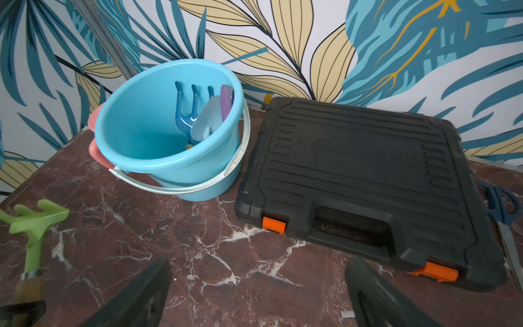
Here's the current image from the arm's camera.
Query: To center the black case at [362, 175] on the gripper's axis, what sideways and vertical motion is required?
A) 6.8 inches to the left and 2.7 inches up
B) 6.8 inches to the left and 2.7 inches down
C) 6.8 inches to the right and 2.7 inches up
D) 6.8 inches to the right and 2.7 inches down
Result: D) 6.8 inches to the right and 2.7 inches down
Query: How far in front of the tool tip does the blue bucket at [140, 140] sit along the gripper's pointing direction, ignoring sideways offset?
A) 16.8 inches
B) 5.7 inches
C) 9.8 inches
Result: C) 9.8 inches
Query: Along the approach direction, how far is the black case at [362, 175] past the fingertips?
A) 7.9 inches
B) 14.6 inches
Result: A) 7.9 inches
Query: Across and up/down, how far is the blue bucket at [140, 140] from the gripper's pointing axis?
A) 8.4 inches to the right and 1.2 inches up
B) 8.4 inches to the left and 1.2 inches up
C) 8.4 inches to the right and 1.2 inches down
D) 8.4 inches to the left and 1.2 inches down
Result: D) 8.4 inches to the left and 1.2 inches down
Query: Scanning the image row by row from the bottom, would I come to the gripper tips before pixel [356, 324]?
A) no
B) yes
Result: A) no
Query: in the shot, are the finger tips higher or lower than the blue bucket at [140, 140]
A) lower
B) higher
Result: A) lower
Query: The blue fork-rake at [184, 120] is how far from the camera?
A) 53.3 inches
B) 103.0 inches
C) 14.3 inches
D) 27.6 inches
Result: C) 14.3 inches
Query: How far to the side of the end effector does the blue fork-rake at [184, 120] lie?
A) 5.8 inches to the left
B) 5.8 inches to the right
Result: A) 5.8 inches to the left
